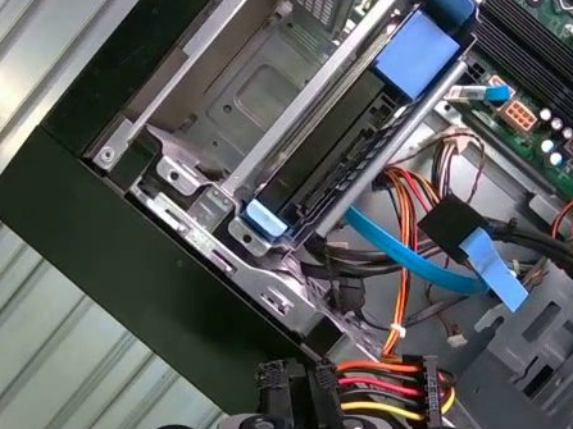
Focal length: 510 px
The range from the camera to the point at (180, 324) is 7.1 inches.
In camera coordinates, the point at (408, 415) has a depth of 6.7 inches.
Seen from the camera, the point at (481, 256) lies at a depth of 5.7 inches.
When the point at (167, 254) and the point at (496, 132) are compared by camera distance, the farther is the point at (496, 132).
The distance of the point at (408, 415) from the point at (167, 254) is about 3.8 inches.
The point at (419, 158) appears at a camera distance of 13.5 inches.
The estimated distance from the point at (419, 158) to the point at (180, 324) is 8.7 inches.
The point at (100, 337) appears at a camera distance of 14.1 inches.
